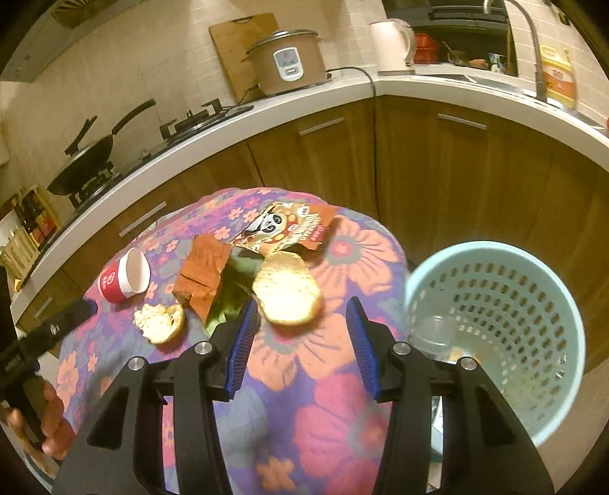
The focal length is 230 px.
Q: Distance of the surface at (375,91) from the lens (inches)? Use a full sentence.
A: Along the camera's viewing axis, the surface at (375,91) is 21.2 in out.
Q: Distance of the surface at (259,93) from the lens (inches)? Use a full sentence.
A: Along the camera's viewing axis, the surface at (259,93) is 30.6 in out.
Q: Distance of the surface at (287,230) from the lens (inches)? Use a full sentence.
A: Along the camera's viewing axis, the surface at (287,230) is 9.9 in out.
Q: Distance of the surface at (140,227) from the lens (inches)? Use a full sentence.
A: Along the camera's viewing axis, the surface at (140,227) is 17.5 in out.
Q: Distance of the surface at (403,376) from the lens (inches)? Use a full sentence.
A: Along the camera's viewing axis, the surface at (403,376) is 2.4 in out.
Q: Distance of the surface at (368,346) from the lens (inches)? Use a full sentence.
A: Along the camera's viewing axis, the surface at (368,346) is 3.1 in out.
